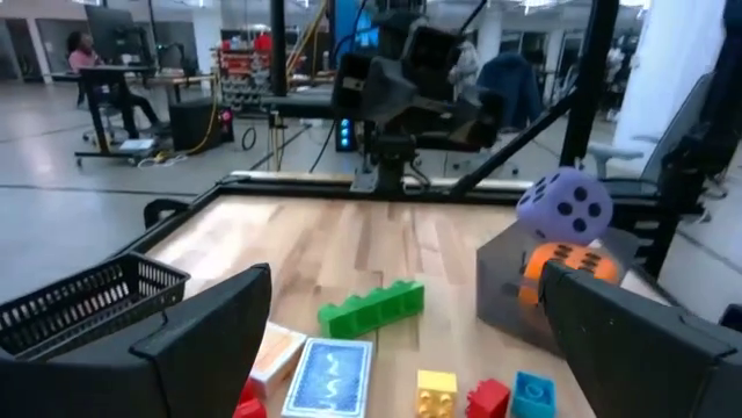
To tow the orange block seen at (577, 257) over to the yellow block seen at (436, 382), which way should the robot drag it, right or left?
=> left
An arrow drawn on the photo from the green block seen at (395, 302) to the small blue block seen at (535, 396) points which way horizontally, left or right?
=> right
Which vertical rule-of-thirds line is the red block seen at (488, 398) farther from: left or right?
=> left
If the photo were rotated 90 degrees clockwise, would the orange block seen at (577, 257) appear below or above the yellow block seen at (436, 382)?
=> below
